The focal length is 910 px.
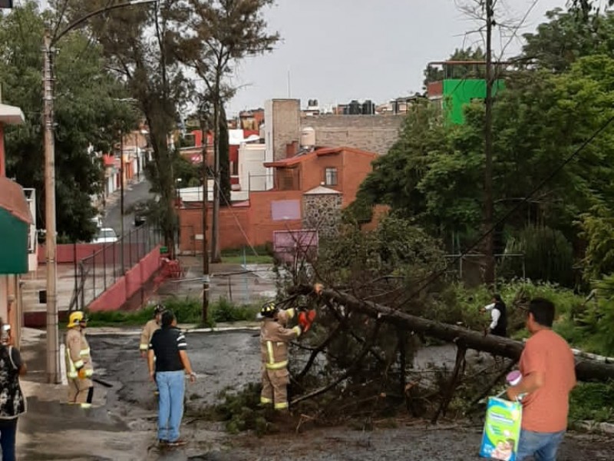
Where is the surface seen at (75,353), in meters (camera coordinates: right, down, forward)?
(-3.15, 1.68, 12.44)

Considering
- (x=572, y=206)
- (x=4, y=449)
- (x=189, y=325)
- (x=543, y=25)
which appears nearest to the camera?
(x=4, y=449)

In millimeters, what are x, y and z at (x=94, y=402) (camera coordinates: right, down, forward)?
(-3588, 2900, 15438)

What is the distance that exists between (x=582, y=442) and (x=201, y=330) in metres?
16.5

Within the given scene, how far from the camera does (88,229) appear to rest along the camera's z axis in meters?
37.7

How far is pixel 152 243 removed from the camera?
5156cm

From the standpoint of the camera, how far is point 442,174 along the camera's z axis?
117 feet

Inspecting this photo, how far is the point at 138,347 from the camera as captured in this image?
22719mm

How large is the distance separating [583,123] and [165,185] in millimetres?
28500

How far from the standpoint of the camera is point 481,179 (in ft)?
118

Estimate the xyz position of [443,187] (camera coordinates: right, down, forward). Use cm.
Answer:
(539, -169, 3616)

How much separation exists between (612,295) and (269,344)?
7.55m

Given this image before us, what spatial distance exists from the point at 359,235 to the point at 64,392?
8.38 meters

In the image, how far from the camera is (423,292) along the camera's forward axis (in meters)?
13.8

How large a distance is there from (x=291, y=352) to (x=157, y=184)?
146ft

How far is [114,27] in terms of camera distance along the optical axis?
53.6m

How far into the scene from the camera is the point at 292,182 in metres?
63.3

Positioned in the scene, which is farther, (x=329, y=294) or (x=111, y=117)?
(x=111, y=117)

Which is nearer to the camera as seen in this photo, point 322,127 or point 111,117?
point 111,117

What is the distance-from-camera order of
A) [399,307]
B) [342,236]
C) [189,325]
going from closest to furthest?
[399,307]
[342,236]
[189,325]

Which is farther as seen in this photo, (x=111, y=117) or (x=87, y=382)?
(x=111, y=117)

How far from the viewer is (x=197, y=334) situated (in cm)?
2509

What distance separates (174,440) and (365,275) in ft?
15.3
